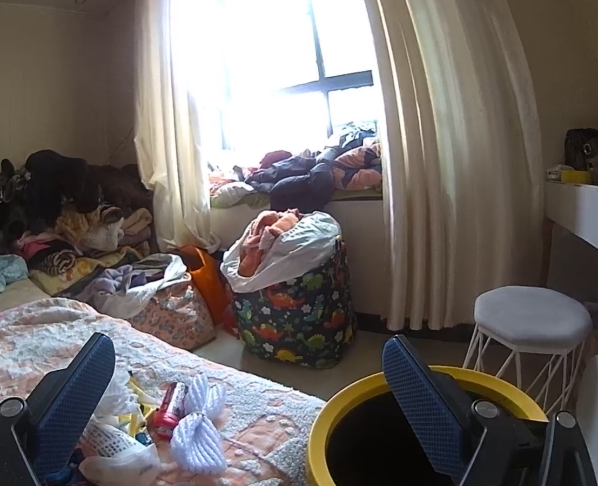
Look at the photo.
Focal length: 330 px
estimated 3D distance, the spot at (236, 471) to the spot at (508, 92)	54.1 inches
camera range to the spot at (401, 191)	48.8 inches
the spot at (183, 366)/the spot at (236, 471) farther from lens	the spot at (183, 366)
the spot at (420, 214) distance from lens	48.3 inches
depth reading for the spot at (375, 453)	14.5 inches
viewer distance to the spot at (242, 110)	99.6 inches
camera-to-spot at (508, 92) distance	38.6 inches
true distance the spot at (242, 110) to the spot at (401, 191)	69.9 inches
